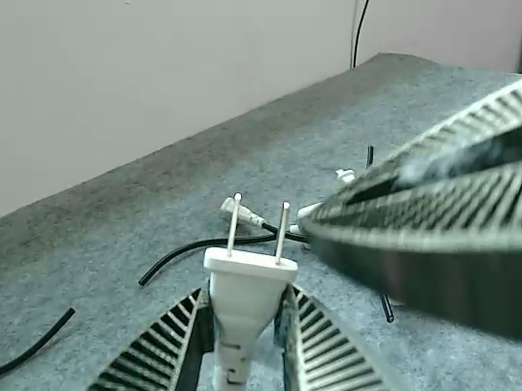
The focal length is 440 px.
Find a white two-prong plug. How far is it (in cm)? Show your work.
Position in the image: (250, 281)
Endpoints: (210, 296), (283, 290)
Apparent span = sqrt((283 - 210)^2 + (296 - 290)^2) = 73 px
Physical span: about 2.1 cm
Distance = focal length * physical span / apparent span = 440 * 2.1 / 73 = 12.7 cm
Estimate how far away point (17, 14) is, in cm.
37.0
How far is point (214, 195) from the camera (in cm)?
41.6
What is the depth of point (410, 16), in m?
0.68
